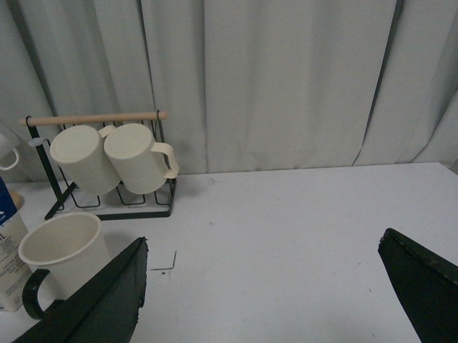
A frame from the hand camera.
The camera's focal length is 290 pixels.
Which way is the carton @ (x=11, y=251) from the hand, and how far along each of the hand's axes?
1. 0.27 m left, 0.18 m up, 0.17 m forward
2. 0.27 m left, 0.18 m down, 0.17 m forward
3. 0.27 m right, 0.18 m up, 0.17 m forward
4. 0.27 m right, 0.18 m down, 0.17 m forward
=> 2
